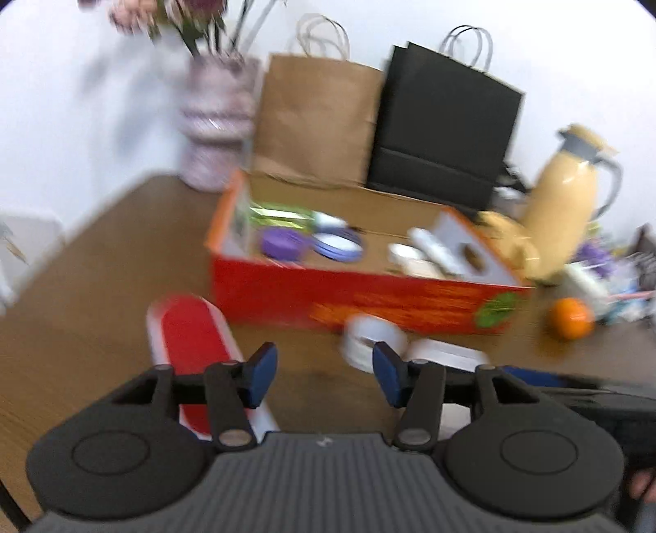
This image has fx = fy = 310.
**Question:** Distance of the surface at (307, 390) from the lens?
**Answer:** approximately 21.6 centimetres

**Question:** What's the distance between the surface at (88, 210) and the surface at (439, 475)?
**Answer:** approximately 86.1 centimetres

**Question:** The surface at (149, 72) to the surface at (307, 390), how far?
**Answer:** approximately 65.5 centimetres

